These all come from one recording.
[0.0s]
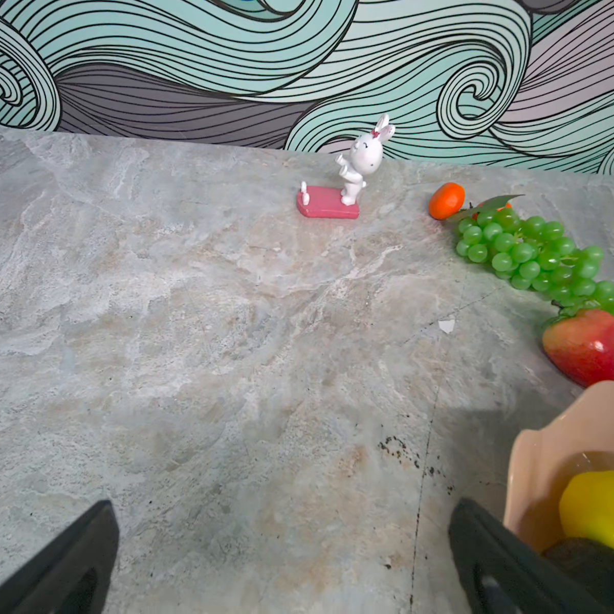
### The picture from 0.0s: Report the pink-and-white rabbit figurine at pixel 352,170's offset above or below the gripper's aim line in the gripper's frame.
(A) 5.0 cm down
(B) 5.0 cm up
(B) 5.0 cm up

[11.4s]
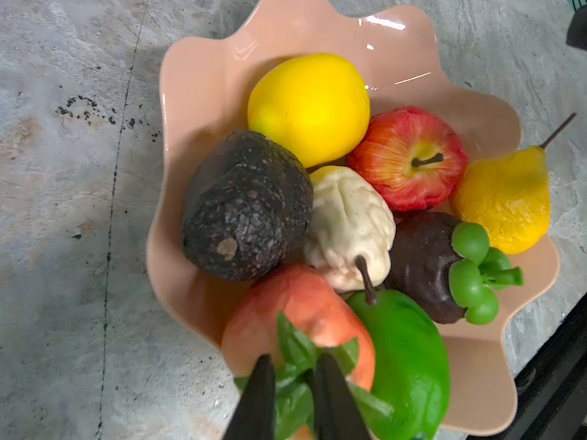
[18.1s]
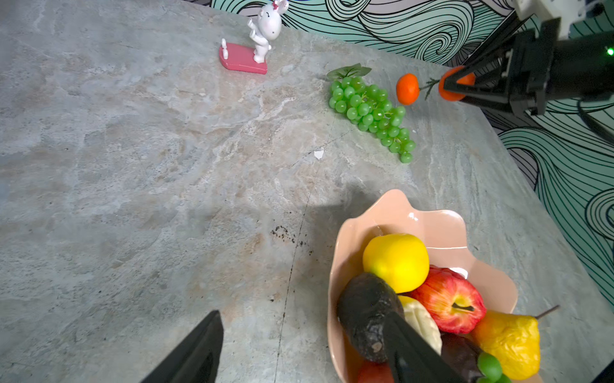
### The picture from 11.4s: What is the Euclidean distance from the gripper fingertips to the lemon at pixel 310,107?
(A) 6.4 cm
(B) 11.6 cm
(B) 11.6 cm

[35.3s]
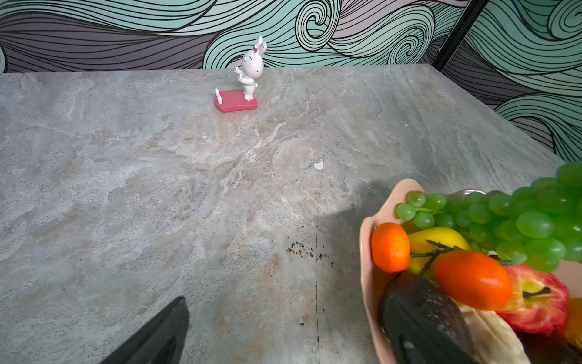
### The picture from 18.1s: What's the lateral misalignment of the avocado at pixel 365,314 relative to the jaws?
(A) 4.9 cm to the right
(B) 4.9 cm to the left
(A) 4.9 cm to the right

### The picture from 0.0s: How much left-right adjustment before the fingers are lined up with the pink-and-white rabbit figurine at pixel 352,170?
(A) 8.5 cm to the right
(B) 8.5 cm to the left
(A) 8.5 cm to the right

